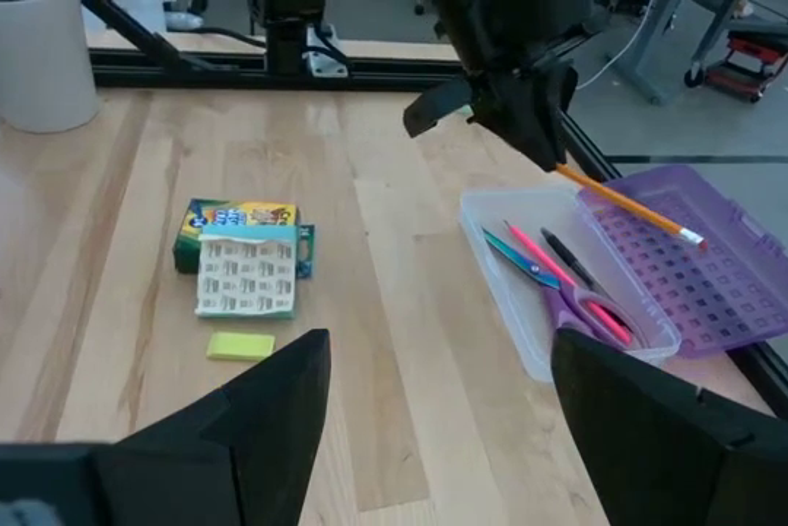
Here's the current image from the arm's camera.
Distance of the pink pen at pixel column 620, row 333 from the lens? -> ~16.2 inches
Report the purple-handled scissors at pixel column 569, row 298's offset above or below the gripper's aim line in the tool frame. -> 4.8 inches down
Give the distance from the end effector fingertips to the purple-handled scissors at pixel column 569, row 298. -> ~13.7 inches
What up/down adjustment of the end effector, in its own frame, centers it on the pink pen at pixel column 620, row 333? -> 5.7 inches down
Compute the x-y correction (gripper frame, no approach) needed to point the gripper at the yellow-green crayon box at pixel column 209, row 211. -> 7.0 inches left; 1.9 inches down
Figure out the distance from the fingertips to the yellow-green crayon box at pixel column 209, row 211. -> ~14.5 inches
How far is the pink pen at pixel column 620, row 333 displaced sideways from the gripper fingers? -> 7.3 inches right
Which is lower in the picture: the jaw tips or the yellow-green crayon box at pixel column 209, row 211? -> the jaw tips
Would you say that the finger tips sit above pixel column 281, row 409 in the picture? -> yes
